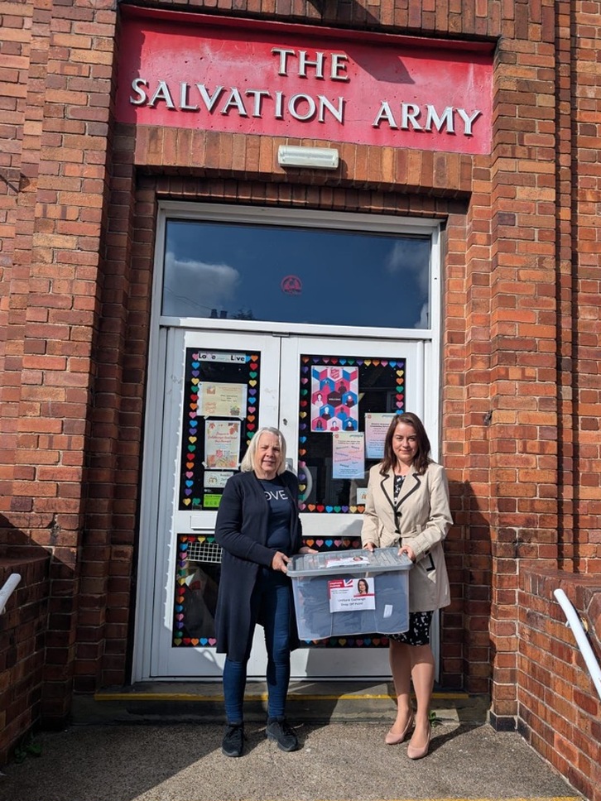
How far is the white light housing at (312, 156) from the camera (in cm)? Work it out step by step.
Edge pixels: (277, 156), (339, 159)
Physical size ≈ 40.3 cm
Size in the image = √((339 - 277)² + (159 - 156)²) = 62 px
Focal length ≈ 650 px
Depth = focal length × physical size / size in the image = 650 × 40.3 / 62 = 422.5 cm
